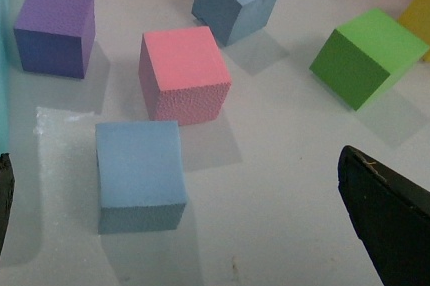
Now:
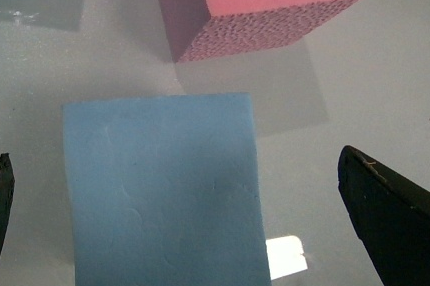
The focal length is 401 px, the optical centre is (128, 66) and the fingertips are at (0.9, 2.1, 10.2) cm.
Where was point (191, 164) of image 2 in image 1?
[151, 147]
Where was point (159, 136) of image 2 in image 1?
[137, 136]
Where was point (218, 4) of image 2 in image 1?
[163, 86]
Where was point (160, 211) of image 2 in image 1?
[137, 165]
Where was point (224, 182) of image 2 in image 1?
[165, 154]
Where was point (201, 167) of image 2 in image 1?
[155, 148]
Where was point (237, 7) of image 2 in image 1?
[172, 87]
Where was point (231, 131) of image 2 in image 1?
[168, 135]
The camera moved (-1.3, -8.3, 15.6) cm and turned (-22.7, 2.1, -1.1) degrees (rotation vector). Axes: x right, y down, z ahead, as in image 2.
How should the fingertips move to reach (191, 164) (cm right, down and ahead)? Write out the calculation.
Match in image 1: (151, 147)
Lens distortion: small
With the camera's turn undone = (151, 147) rotated by (22.7, -2.1, 1.1) degrees = (136, -14)
Parallax in y = -14 − 164 = -178 px
Pixels from centre = -14 − 66 = -80 px
Depth = (focal length × move down − pixels from centre × move ahead) ÷ parallax = (401 × (-8.3) − (-80) × 15.6) ÷ (-178) = (-3328.3 − (-1248)) ÷ (-178) = -2080.3 ÷ (-178) = 11.7 cm
Right of the camera = (x − centre x) × depth ÷ focal length = (191 − 128) × 11.7 ÷ 401 = 1.8 cm
Down from the camera = (y − centre y) × depth ÷ focal length = (164 − 66) × 11.7 ÷ 401 = 2.9 cm
From the fingertips = (right, down, depth) − fingertips = (1.8, 2.9, 11.7) − (0.9, 2.1, 10.2) = (0.9, 0.8, 1.5) cm
Between the fingers? maybe
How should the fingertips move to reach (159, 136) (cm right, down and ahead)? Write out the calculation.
Match in image 1: (137, 136)
Lens distortion: small
With the camera's turn undone = (137, 136) rotated by (22.7, -2.1, 1.1) degrees = (122, -25)
Parallax in y = -25 − 136 = -161 px
Pixels from centre = -25 − 66 = -91 px
Depth = (focal length × move down − pixels from centre × move ahead) ÷ parallax = (401 × (-8.3) − (-91) × 15.6) ÷ (-161) = (-3328.3 − (-1419.6)) ÷ (-161) = -1908.7 ÷ (-161) = 11.9 cm
Right of the camera = (x − centre x) × depth ÷ focal length = (159 − 128) × 11.9 ÷ 401 = 0.9 cm
Down from the camera = (y − centre y) × depth ÷ focal length = (136 − 66) × 11.9 ÷ 401 = 2.1 cm
From the fingertips = (right, down, depth) − fingertips = (0.9, 2.1, 11.9) − (0.9, 2.1, 10.2) = (0.0, 0.0, 1.7) cm
Between the fingers? no
